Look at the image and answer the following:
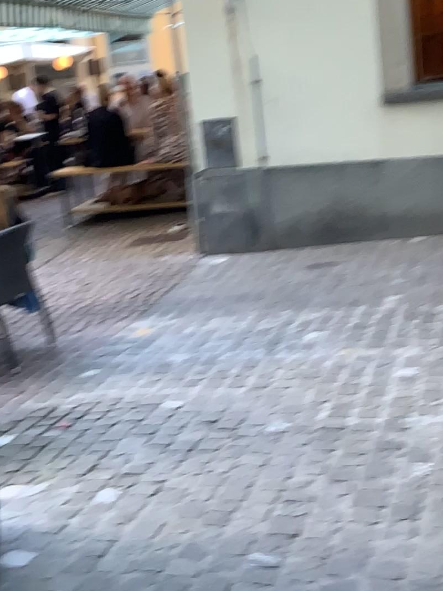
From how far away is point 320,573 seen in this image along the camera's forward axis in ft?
8.29

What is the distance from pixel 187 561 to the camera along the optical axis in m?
2.66

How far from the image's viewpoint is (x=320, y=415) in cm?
366

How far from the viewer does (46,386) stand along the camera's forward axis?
4637 millimetres

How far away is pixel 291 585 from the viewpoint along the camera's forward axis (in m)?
2.49

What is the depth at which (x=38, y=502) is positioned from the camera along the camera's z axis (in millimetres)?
3156

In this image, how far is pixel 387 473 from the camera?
10.0 feet

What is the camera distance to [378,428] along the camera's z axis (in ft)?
11.3

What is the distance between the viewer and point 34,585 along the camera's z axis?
2.60 meters

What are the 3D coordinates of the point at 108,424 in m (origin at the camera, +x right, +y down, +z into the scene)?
(-0.49, 0.55, 3.90)
